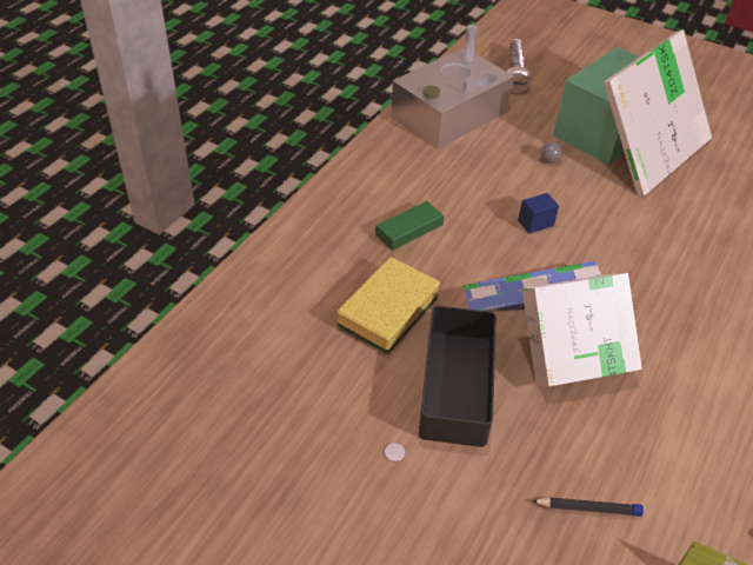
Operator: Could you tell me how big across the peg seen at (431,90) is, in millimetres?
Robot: Approximately 22mm
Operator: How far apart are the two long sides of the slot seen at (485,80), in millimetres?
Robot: Approximately 19mm
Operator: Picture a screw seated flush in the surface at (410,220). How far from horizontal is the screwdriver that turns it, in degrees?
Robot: Approximately 90°
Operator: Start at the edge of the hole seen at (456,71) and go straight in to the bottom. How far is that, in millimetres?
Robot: Approximately 3mm
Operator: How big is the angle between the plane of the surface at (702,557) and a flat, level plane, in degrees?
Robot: Approximately 64°
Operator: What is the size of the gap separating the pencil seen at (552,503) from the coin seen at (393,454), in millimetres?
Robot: Approximately 122mm
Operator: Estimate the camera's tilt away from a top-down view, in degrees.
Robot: Approximately 44°
